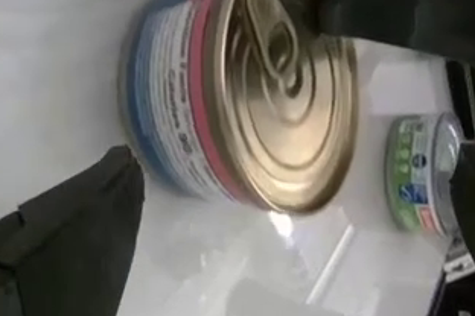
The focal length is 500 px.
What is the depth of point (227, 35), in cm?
13.6
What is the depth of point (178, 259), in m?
0.172
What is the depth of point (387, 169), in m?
0.330
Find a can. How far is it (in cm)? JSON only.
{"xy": [238, 82], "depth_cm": 13.9}
